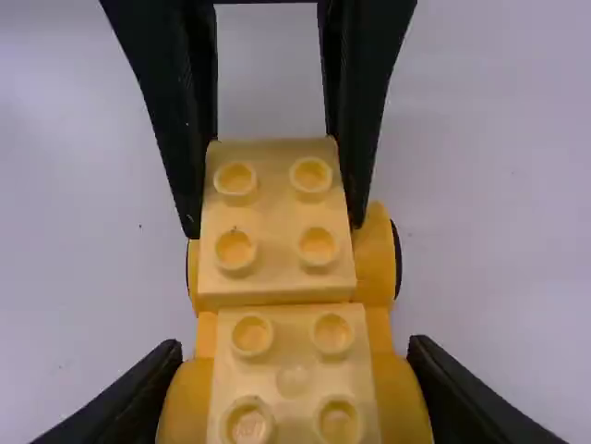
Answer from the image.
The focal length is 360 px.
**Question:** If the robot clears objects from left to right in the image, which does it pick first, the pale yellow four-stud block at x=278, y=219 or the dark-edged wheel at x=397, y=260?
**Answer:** the pale yellow four-stud block

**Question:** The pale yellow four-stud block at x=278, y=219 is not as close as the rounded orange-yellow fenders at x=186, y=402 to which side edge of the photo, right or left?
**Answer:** left

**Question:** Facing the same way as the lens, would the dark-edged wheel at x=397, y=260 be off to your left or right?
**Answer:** right

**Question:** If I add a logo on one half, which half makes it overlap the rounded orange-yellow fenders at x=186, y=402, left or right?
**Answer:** left

